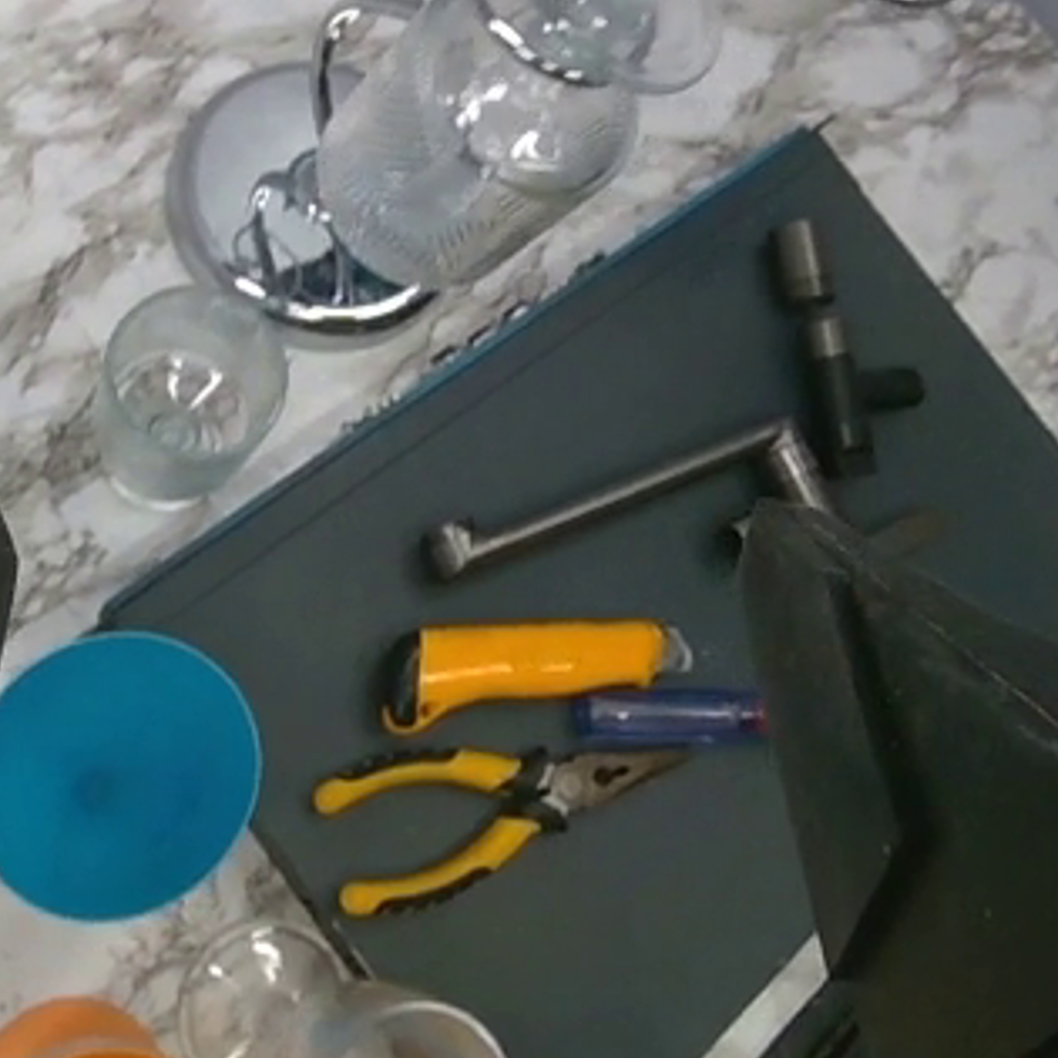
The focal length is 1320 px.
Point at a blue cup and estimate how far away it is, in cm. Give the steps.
Pixel: (119, 767)
Opposite edges: (115, 636), (115, 918)
Apparent size = 918 − 636 = 282 px
Actual size ≈ 8.1 cm
Distance = focal length × actual size / apparent size = 1320 × 8.1 / 282 = 37.9 cm
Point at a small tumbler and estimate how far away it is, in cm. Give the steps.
Pixel: (193, 381)
Opposite edges: (99, 399), (283, 399)
Apparent size = 283 − 99 = 184 px
Actual size ≈ 7.1 cm
Distance = focal length × actual size / apparent size = 1320 × 7.1 / 184 = 50.9 cm
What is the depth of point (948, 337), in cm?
68.6
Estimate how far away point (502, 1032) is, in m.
0.509
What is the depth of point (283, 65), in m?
0.672
